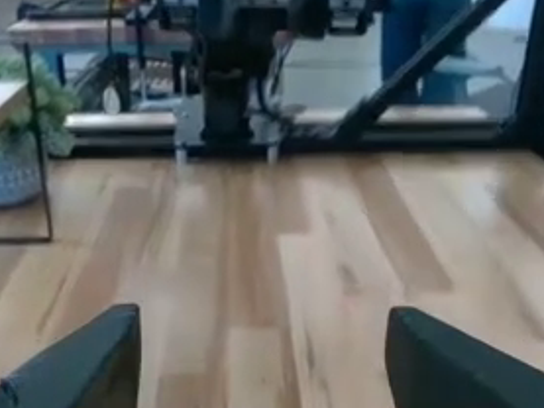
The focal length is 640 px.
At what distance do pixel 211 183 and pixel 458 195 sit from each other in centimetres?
25.8

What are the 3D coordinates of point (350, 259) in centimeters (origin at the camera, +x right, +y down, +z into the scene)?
(6.5, 4.7, 54.1)

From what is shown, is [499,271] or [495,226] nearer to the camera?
[499,271]

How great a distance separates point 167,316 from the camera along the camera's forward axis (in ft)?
1.501

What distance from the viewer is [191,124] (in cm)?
79.6

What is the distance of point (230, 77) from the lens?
73.9 centimetres

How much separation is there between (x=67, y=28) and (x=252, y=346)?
1544 millimetres

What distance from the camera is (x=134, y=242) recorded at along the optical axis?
1.851 ft

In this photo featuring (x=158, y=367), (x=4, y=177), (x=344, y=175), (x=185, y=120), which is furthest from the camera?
(x=185, y=120)

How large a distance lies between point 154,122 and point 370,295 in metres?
0.448

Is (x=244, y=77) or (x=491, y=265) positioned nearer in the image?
(x=491, y=265)

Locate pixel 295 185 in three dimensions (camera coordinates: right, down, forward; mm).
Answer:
(24, -20, 689)

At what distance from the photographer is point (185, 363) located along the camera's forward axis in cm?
41.0

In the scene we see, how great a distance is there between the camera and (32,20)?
1.834 metres

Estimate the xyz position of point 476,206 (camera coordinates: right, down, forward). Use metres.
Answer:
(0.198, 0.003, 0.641)

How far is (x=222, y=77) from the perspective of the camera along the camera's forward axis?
73.9 centimetres

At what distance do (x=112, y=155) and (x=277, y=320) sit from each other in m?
0.393

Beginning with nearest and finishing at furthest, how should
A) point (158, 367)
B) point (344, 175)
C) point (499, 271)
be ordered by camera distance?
point (158, 367)
point (499, 271)
point (344, 175)

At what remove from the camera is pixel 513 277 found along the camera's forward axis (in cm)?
51.8

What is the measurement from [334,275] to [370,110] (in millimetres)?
310

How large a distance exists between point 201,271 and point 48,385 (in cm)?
45.0

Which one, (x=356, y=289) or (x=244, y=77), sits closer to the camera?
(x=356, y=289)

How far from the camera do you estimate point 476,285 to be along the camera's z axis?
508 millimetres
